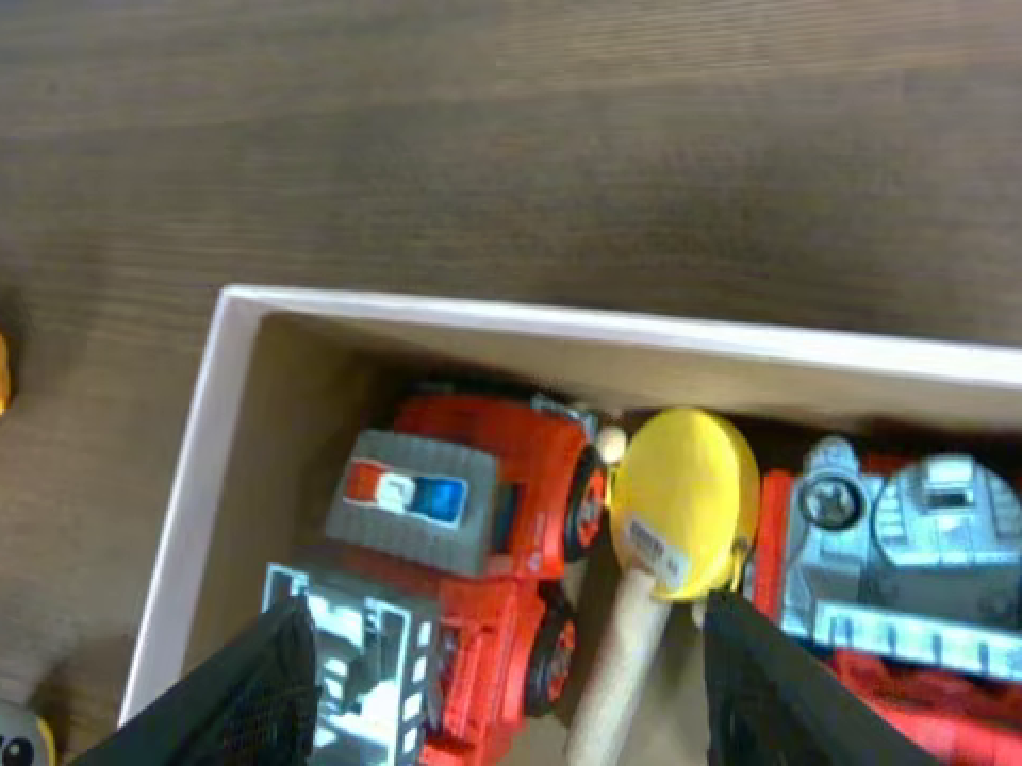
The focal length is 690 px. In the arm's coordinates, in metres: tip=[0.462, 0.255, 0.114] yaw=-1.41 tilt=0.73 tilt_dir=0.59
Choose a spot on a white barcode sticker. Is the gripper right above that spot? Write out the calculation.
White barcode sticker: pixel (658, 554)
Spot straight below the gripper: (622, 588)
Error right in the image ≈ 0.011 m
Error up in the image ≈ 0.009 m
Image right, in the arm's axes = (cos(yaw), sin(yaw)) = (cos(-1.41), sin(-1.41)) = (0.160, -0.987)
Image up, in the arm's axes = (-sin(yaw), cos(yaw)) = (0.987, 0.160)
Move = error right × image right + error up × image up = 0.011 × (0.160, -0.987) + 0.009 × (0.987, 0.160) = (0.011, -0.009) m
New position = tip + move = (0.462, 0.255) + (0.011, -0.009) = (0.473, 0.246) m
Length of the move = √(0.011² + (-0.009)²) = 0.014 m
Lined up (within 0.02 m)? 0.014 < 0.02, so yes
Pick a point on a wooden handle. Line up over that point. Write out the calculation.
Wooden handle: pixel (607, 705)
Spot straight below the gripper: (622, 588)
Error right in the image ≈ -0.007 m
Error up in the image ≈ -0.031 m
Image right, in the arm's axes = (cos(yaw), sin(yaw)) = (cos(-1.41), sin(-1.41)) = (0.160, -0.987)
Image up, in the arm's axes = (-sin(yaw), cos(yaw)) = (0.987, 0.160)
Move = error right × image right + error up × image up = -0.007 × (0.160, -0.987) + (-0.031) × (0.987, 0.160) = (-0.032, 0.002) m
New position = tip + move = (0.462, 0.255) + (-0.032, 0.002) = (0.430, 0.257) m
Length of the move = √((-0.032)² + 0.002²) = 0.032 m
Lined up already (within 0.02 m)? 0.032 ≥ 0.02, so no
